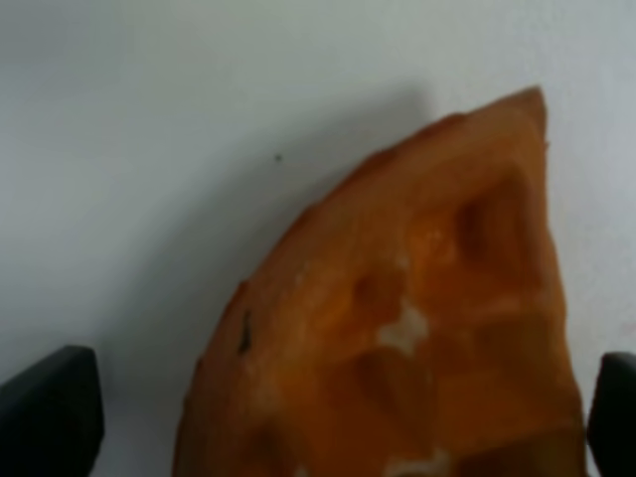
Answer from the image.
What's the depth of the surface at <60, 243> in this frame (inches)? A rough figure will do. 5 in
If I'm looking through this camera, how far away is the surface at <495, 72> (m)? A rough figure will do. 0.12 m
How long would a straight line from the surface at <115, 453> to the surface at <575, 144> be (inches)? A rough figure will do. 5 in
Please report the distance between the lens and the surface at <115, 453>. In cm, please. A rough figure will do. 13 cm
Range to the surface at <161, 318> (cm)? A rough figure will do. 12 cm
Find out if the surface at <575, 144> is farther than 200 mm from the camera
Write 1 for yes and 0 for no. 0
